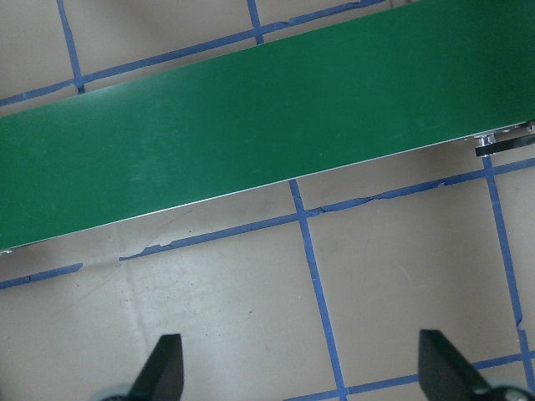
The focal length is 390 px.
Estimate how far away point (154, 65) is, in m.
0.501
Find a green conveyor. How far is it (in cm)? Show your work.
Position in the image: (426, 73)
Opposite edges: (249, 49), (281, 180)
Span in the image = √((281 − 249)² + (180 − 49)²) = 135 px
True span ≈ 14.7 cm
Depth = focal length × true span / span in the image = 390 × 14.7 / 135 = 42.5 cm
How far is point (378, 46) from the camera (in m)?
0.412
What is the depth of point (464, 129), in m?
0.407
